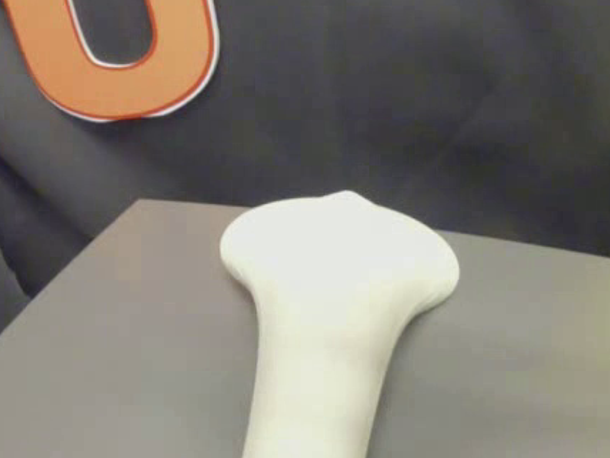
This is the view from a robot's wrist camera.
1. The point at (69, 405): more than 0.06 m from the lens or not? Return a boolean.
true
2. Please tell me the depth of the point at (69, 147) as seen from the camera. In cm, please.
I'd estimate 47.8 cm.
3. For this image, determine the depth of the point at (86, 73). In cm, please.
41.3 cm from the camera.
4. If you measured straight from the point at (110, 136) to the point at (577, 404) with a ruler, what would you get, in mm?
494 mm or so.
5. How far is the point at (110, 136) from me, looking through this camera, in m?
Around 0.465 m.
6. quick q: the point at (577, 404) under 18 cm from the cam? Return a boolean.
true
